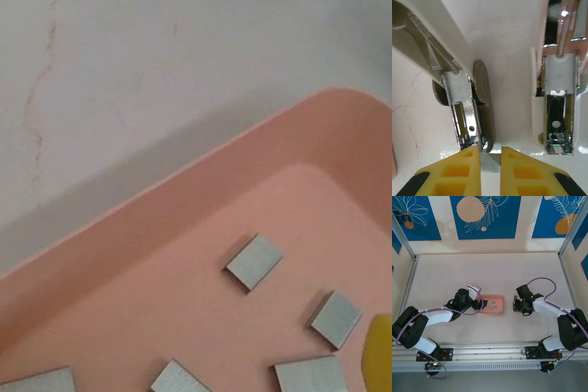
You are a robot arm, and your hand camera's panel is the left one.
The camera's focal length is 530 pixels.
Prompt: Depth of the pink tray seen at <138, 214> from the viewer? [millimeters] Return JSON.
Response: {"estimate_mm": 167}

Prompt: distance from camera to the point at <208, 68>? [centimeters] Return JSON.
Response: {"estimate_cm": 25.4}

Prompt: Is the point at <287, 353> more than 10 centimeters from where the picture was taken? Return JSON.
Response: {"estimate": true}

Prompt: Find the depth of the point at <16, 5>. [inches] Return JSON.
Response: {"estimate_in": 9.6}

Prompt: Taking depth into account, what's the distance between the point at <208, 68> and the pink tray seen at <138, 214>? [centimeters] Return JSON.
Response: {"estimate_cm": 11.2}

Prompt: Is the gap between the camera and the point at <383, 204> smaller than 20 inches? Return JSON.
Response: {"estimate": true}

